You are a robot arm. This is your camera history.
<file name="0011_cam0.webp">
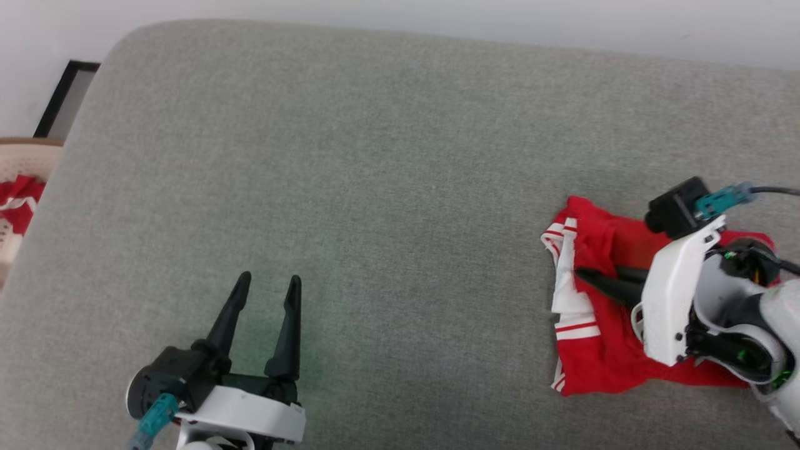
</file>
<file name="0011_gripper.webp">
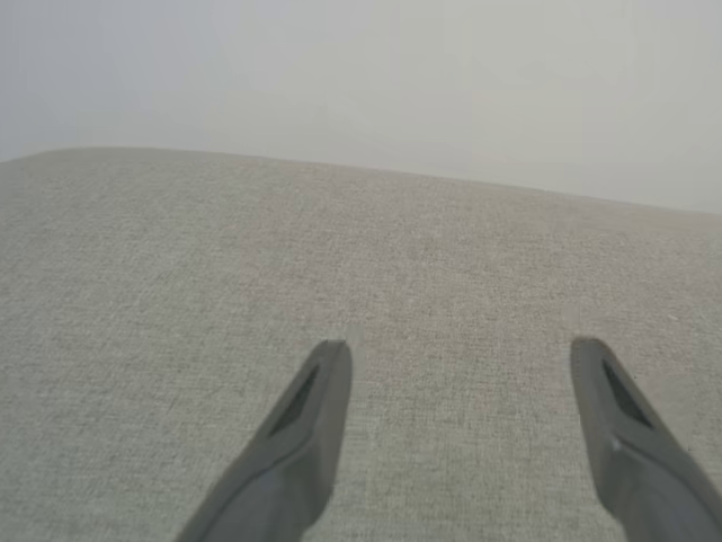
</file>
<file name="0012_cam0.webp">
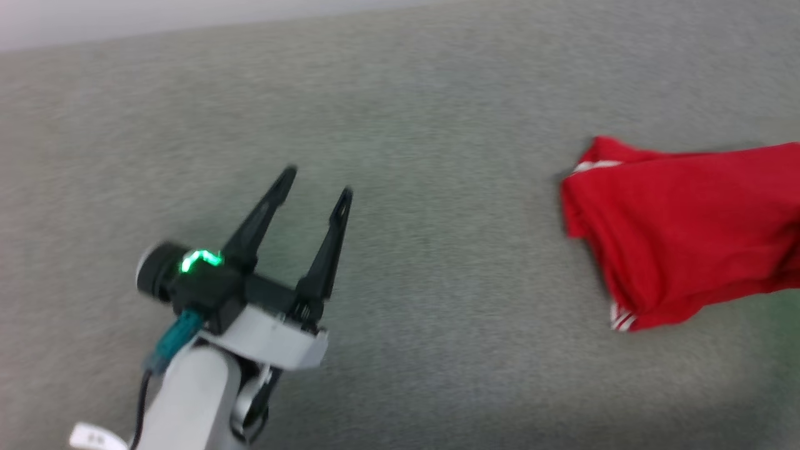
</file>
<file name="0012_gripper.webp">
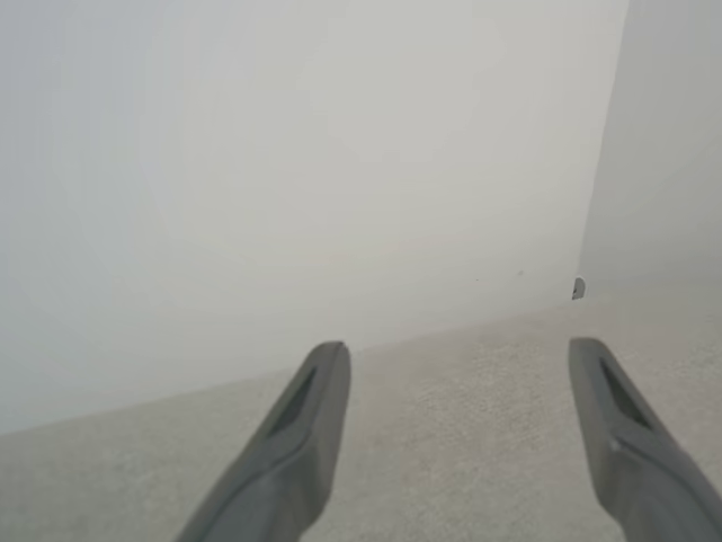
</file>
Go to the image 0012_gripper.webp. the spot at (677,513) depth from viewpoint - 6 cm
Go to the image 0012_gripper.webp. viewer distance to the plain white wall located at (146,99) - 42 cm
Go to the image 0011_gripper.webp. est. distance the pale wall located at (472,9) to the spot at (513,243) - 29 cm
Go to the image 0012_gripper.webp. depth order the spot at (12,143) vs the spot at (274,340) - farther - the spot at (274,340)
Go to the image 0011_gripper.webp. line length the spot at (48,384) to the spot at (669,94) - 55 cm
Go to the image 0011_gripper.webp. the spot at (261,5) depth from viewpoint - 53 cm
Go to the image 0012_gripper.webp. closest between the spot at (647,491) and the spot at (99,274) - the spot at (647,491)
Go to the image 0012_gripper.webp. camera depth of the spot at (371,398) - 31 cm
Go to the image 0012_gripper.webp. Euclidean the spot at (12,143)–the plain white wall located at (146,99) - 9 cm
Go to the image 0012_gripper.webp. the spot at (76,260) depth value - 44 cm
